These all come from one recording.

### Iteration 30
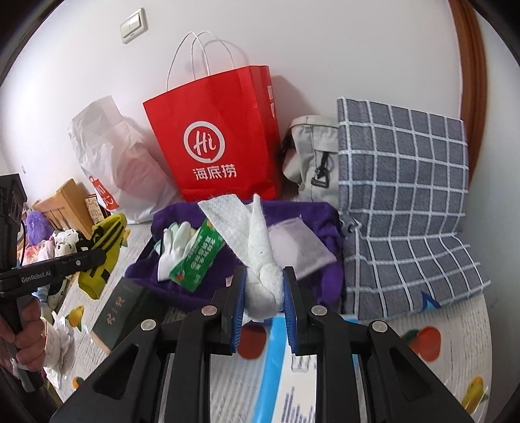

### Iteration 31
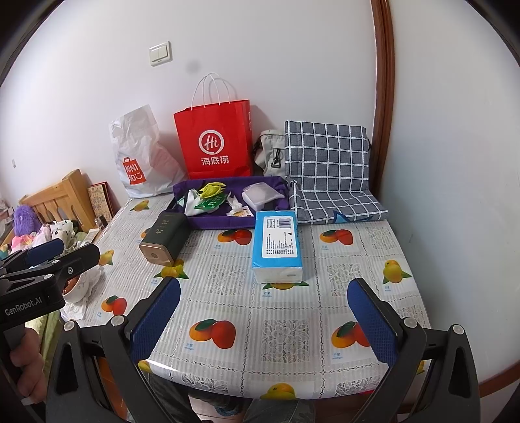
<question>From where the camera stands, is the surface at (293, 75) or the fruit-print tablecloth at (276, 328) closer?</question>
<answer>The fruit-print tablecloth at (276, 328)</answer>
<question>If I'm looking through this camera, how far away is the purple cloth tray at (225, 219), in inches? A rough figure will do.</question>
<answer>19 inches</answer>
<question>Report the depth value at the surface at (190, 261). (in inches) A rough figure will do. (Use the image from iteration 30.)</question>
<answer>12 inches</answer>
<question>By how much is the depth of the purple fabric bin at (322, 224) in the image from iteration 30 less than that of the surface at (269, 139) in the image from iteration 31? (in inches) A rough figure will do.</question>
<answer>12 inches</answer>
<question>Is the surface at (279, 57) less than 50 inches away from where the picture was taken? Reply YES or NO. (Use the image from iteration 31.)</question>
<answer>YES</answer>
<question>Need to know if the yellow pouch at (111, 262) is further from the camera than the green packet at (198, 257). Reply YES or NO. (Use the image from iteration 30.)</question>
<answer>NO</answer>
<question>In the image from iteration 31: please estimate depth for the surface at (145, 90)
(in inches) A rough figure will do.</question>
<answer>22 inches</answer>
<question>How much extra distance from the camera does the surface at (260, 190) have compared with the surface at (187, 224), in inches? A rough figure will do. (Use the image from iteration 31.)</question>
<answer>3 inches</answer>
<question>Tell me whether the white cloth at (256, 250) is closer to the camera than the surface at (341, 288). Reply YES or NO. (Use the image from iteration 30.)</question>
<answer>YES</answer>
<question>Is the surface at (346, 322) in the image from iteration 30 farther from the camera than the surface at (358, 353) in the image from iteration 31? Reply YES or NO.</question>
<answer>NO</answer>
